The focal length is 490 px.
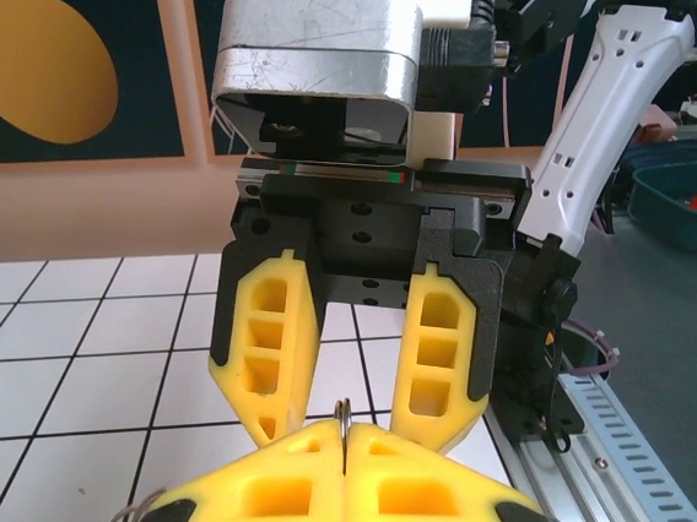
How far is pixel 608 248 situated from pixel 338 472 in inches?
28.95

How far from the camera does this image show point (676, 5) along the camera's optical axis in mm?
356

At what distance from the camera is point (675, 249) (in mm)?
702

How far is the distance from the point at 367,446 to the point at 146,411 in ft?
1.377

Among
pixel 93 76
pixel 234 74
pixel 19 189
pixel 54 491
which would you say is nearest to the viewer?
pixel 234 74

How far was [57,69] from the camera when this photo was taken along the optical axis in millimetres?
603

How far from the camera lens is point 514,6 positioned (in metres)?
0.213

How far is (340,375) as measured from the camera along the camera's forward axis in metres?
0.481

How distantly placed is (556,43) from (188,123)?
1.750 ft

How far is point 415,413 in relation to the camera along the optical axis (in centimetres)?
13.9

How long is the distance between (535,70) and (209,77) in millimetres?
438

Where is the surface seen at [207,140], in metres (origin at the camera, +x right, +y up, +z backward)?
(-0.195, 0.167, -0.672)

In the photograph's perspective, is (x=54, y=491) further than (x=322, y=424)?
Yes

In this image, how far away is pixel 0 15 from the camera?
1.858 feet

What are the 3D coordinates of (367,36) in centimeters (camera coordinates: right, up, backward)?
(0.4, 4.3, -9.3)

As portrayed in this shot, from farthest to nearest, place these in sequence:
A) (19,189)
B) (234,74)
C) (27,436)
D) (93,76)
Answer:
(19,189), (93,76), (27,436), (234,74)

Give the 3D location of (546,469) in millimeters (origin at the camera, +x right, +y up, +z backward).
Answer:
(163, -173, -397)

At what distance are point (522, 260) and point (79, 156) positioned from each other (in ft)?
1.949

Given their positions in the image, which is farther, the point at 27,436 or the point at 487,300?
the point at 27,436

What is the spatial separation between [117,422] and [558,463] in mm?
385

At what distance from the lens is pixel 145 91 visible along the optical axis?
630mm

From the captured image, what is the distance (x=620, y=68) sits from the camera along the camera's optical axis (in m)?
0.375

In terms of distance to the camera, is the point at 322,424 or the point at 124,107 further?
the point at 124,107
